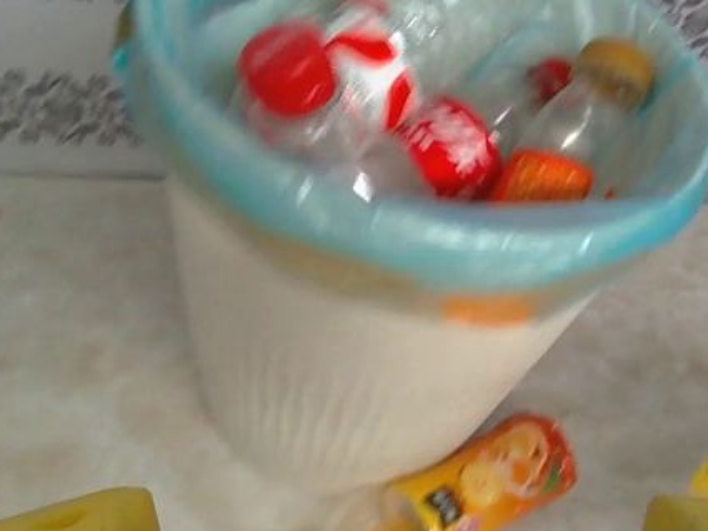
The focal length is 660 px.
**Question:** Pick the one farther from the gripper's fingertips: the red cap at pixel (285,70) or the red label at pixel (448,138)?
**Answer:** The red label

**Question:** Along the gripper's pointing axis, does a displacement of 320 millimetres leave the fingertips short of the plane level with the bin at pixel (363,333)? (yes/no)
**Answer:** No

**Question:** Assuming the bin at pixel (363,333) stays put, should the red label at pixel (448,138) be carried down or up in the picture to reach it?
**Answer:** Down

**Question:** Is the bin at pixel (363,333) left or right of the fingertips from this viewpoint?
**Answer:** Left

